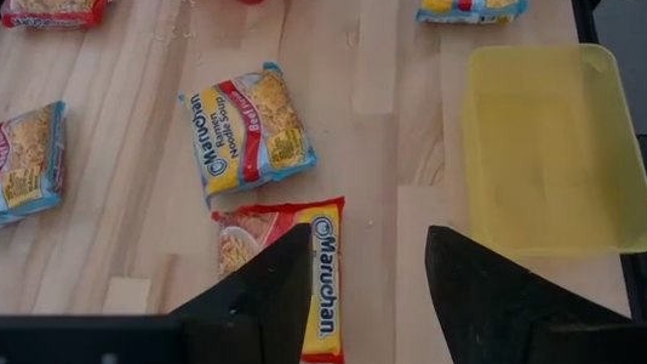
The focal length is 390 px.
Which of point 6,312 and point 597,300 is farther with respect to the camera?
point 6,312

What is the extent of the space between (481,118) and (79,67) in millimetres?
475

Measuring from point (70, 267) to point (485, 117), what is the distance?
444mm

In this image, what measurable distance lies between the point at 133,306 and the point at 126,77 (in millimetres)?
266

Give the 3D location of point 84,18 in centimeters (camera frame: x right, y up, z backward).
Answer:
(-29.0, 19.8, -48.0)

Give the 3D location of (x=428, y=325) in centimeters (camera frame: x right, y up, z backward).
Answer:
(9.2, -12.6, -34.1)

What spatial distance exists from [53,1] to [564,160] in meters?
0.604

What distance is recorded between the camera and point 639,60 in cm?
128.5

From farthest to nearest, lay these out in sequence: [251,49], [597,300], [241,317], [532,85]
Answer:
[251,49]
[532,85]
[597,300]
[241,317]

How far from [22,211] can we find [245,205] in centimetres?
21.5

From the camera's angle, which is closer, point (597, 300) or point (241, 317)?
point (241, 317)

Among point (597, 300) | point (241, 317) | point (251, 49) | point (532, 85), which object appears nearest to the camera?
point (241, 317)

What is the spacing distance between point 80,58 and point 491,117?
48.9 centimetres

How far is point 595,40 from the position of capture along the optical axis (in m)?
0.415

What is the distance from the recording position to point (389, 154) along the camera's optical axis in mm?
399

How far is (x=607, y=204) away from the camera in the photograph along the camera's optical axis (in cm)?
34.5

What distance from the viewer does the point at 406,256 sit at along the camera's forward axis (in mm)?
362

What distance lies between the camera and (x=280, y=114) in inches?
15.34

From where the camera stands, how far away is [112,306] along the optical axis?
1.240 feet

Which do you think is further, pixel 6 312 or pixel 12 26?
pixel 12 26

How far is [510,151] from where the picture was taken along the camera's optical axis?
382mm

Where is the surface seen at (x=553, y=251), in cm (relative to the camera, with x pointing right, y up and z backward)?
(18.6, -5.6, -30.8)

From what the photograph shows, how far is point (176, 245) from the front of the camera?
392mm
